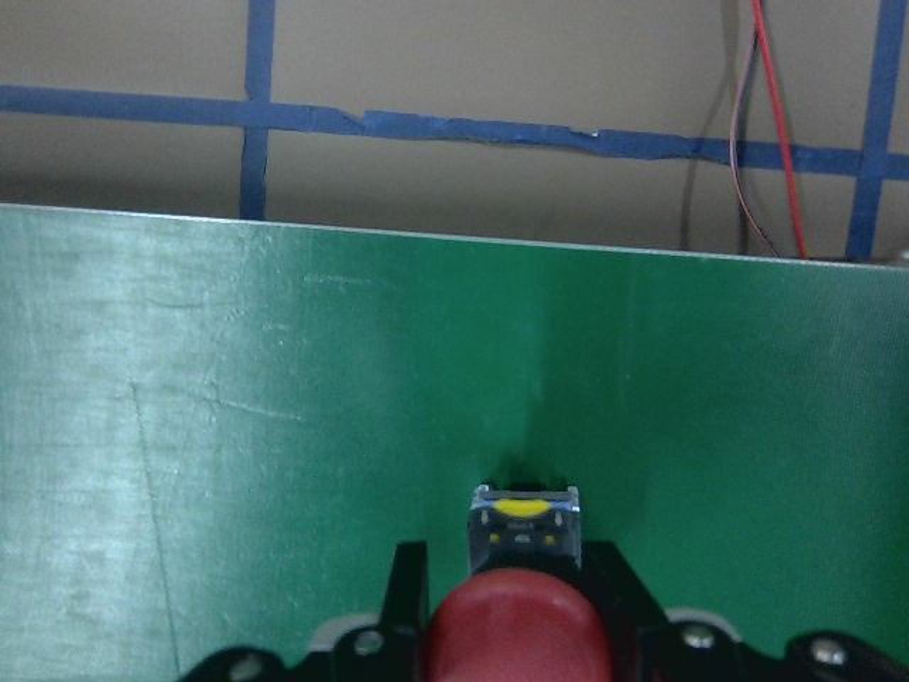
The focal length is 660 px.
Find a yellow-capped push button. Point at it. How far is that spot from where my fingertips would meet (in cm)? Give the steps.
Where the fingertips would meet: pixel (507, 583), depth ~ 16.0 cm
Yellow-capped push button: pixel (513, 507), depth ~ 16.6 cm
Forward = object depth - fingertip depth = 16.6 - 16.0 = 0.6 cm
Right of the fingertips ~ 0.2 cm
Down from the fingertips ~ -1.7 cm
Total distance = sqrt(forward**2 + right**2 + down**2) = sqrt(0.6**2 + 0.2**2 + (-1.7)**2) = 1.8 cm
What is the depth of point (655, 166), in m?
0.251
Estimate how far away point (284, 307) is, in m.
0.191
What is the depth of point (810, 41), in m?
0.244
